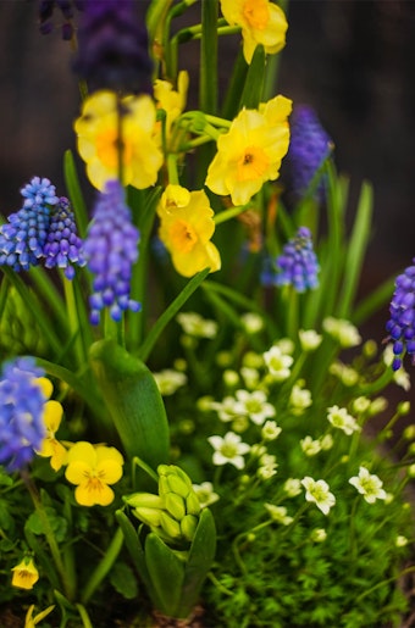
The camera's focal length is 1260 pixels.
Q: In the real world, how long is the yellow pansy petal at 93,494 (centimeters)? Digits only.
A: 1.4
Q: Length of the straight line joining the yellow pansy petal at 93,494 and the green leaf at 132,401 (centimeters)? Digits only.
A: 4.0
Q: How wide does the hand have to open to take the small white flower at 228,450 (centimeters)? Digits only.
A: 1.5
